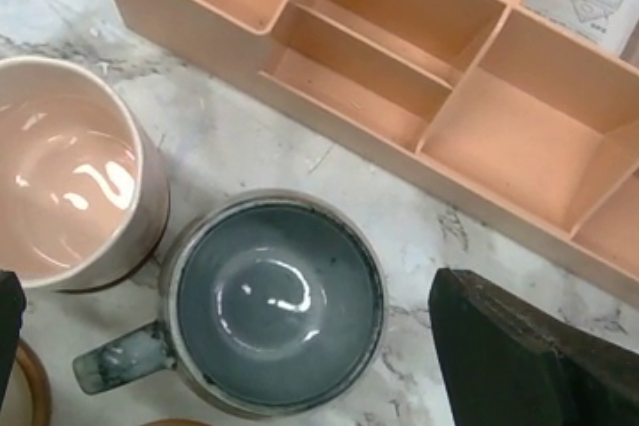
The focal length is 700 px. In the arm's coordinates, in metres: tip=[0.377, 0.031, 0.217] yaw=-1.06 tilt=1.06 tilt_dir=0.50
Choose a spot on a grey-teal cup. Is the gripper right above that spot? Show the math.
Grey-teal cup: pixel (272, 283)
Where the gripper would land: (227, 303)
Gap right in the picture ~ 0.022 m
Gap up in the picture ~ 0.010 m
Picture right, in the arm's axes = (cos(yaw), sin(yaw)) = (cos(-1.06), sin(-1.06)) = (0.489, -0.872)
Picture up, in the arm's axes = (-sin(yaw), cos(yaw)) = (0.872, 0.489)
Move = gap right * picture right + gap up * picture up = 0.022 * (0.489, -0.872) + 0.010 * (0.872, 0.489) = (0.019, -0.014) m
Goal = tip + move = (0.377, 0.031) + (0.019, -0.014) = (0.396, 0.017) m
Length of the move = sqrt(0.019**2 + (-0.014)**2) = 0.024 m
Lined up (within 0.02 m)? 0.024 >= 0.02, so no
